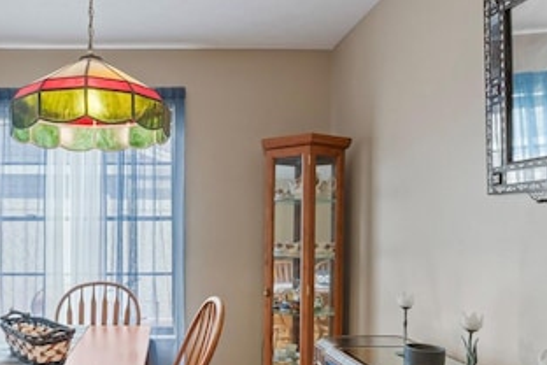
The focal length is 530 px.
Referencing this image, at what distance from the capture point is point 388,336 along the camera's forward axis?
2790 mm

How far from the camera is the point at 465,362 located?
7.27 feet

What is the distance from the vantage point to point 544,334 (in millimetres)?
1876

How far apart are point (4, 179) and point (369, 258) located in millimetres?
2442

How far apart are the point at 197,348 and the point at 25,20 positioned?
2197 millimetres

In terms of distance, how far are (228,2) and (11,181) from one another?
1.85 meters

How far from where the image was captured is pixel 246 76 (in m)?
3.85

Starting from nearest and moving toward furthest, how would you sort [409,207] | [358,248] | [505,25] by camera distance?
[505,25] → [409,207] → [358,248]

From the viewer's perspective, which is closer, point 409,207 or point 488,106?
point 488,106

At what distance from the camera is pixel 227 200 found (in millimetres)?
3748

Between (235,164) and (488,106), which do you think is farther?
(235,164)

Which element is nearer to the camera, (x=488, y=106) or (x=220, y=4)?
(x=488, y=106)

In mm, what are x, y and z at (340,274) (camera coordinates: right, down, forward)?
(395, 583, 3430)

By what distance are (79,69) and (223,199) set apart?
2028 mm

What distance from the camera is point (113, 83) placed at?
1.79 metres

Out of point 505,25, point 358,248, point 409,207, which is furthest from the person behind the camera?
point 358,248

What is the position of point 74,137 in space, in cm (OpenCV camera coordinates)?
(-86, -20, 220)

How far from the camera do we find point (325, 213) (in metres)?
3.42

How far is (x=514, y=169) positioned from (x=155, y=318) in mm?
2439

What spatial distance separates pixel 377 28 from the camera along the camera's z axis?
10.6 ft

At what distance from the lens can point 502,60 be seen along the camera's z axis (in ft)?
6.84

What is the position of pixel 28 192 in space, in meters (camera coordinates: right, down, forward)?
(-1.69, 0.06, 3.43)

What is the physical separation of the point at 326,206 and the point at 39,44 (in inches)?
86.3
